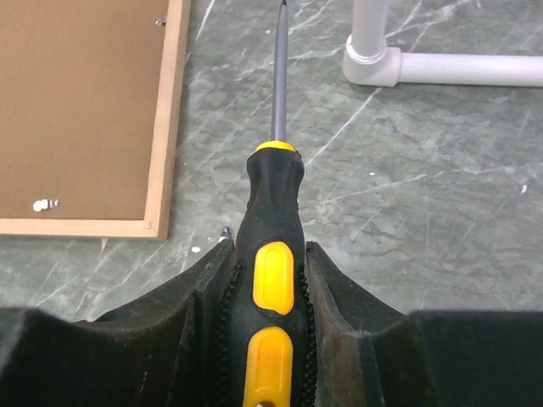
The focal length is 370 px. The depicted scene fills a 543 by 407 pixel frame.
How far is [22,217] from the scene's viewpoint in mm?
352

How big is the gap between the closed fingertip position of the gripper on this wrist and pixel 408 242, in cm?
20.2

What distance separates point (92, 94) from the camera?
1.211ft

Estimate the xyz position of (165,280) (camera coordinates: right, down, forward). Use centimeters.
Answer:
(-9.5, 6.9, 33.2)

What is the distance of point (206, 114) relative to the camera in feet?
1.182

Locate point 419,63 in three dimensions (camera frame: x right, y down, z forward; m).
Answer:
(0.130, -0.123, 0.316)

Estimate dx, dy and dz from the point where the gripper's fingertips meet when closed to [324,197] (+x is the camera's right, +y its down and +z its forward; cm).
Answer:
(4.8, -2.3, 17.9)

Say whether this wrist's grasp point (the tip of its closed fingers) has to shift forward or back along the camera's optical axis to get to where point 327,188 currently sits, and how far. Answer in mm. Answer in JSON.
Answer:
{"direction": "forward", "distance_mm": 181}

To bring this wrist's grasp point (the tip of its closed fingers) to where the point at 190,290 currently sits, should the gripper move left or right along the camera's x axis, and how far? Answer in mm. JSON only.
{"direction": "left", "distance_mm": 19}

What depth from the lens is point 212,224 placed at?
33.7 cm

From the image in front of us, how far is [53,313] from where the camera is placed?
33.9 cm

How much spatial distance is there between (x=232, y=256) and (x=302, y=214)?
0.211 meters

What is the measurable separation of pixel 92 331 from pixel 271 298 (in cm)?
6.5

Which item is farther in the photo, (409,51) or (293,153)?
(409,51)

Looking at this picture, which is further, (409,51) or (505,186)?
(409,51)

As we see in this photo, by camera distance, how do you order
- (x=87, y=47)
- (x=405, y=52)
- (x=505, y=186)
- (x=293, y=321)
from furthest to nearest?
(x=87, y=47) > (x=405, y=52) > (x=505, y=186) > (x=293, y=321)

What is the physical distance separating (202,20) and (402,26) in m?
0.203

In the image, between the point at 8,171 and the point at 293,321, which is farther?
the point at 8,171

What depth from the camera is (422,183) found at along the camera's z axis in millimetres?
320

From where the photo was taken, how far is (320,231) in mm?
323

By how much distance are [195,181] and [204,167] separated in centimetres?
1.5

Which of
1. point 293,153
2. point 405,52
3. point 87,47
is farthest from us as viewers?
point 87,47

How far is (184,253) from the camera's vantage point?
0.335 meters

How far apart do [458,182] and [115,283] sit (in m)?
0.319

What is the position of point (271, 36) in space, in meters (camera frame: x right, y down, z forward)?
(0.000, -0.169, 0.369)

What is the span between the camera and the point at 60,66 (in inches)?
15.02

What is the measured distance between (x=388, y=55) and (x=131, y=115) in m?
0.243
